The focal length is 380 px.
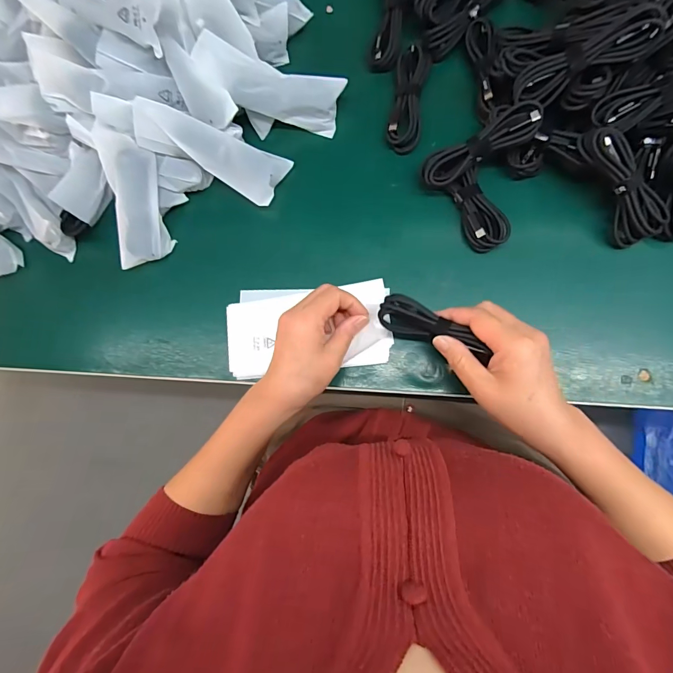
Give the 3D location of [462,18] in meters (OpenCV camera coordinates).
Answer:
(0.131, -0.331, 0.396)

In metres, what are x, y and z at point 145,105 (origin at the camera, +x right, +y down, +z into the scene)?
(-0.187, -0.226, 0.372)

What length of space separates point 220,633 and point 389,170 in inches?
16.19

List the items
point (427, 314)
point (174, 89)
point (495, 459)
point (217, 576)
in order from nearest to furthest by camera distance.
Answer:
point (217, 576)
point (495, 459)
point (427, 314)
point (174, 89)

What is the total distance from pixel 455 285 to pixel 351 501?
25.3 centimetres

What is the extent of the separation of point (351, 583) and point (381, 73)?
0.48 m

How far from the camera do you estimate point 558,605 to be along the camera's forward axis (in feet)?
0.58

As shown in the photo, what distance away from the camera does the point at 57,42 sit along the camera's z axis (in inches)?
14.87

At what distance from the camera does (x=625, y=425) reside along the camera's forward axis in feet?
3.43

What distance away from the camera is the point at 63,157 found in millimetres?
433

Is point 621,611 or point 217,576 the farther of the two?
point 217,576

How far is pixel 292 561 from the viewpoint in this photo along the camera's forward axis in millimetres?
202

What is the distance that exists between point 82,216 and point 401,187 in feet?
1.17

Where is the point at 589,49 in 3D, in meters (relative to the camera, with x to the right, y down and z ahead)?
(0.216, -0.245, 0.324)

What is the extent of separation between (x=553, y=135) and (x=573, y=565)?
13.99 inches

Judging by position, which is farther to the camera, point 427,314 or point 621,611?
point 427,314

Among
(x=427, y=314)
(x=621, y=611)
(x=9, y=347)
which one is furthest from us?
(x=9, y=347)

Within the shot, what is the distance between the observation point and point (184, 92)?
0.40 meters

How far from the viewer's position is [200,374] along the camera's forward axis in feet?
1.34

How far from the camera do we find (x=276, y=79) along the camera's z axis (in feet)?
1.28

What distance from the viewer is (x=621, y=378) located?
1.177ft

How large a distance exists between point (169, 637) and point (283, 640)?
0.208 feet

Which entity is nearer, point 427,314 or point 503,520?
point 503,520
